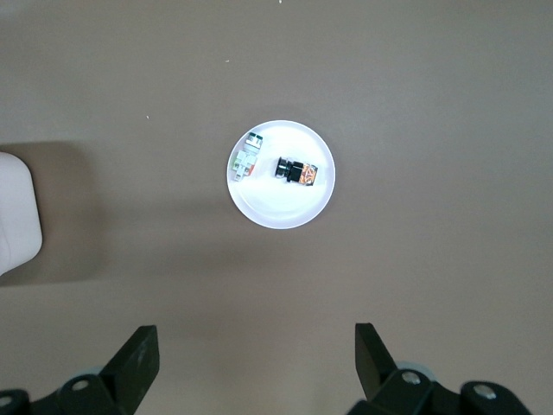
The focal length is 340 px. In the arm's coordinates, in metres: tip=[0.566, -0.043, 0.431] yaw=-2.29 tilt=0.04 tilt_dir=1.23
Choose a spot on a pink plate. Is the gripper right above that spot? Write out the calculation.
Pink plate: at (280, 216)
Going straight down, the gripper lands at: (279, 210)
Gap right in the picture: about 0.001 m
Gap up in the picture: about -0.011 m
Picture right, in the arm's axes = (cos(yaw), sin(yaw)) = (cos(-2.29), sin(-2.29)) = (-0.659, -0.752)
Picture up, in the arm's axes = (-sin(yaw), cos(yaw)) = (0.752, -0.659)
Move = gap right * picture right + gap up * picture up = 0.001 * (-0.659, -0.752) + (-0.011) * (0.752, -0.659) = (-0.009, 0.006) m
Goal = tip + move = (0.566, -0.043) + (-0.009, 0.006) = (0.557, -0.037) m
Distance to move = sqrt((-0.009)^2 + 0.006^2) = 0.011 m
Lined up (within 0.02 m)? 0.011 < 0.02, so yes
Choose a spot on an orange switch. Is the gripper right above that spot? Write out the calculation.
Orange switch: at (295, 171)
Going straight down, the gripper lands at: (279, 210)
Gap right in the picture: about 0.028 m
Gap up in the picture: about 0.068 m
Picture right, in the arm's axes = (cos(yaw), sin(yaw)) = (cos(-2.29), sin(-2.29)) = (-0.659, -0.752)
Picture up, in the arm's axes = (-sin(yaw), cos(yaw)) = (0.752, -0.659)
Move = gap right * picture right + gap up * picture up = 0.028 * (-0.659, -0.752) + 0.068 * (0.752, -0.659) = (0.033, -0.066) m
Goal = tip + move = (0.566, -0.043) + (0.033, -0.066) = (0.599, -0.109) m
Distance to move = sqrt(0.033^2 + (-0.066)^2) = 0.074 m
Lined up (within 0.02 m)? 0.074 >= 0.02, so no
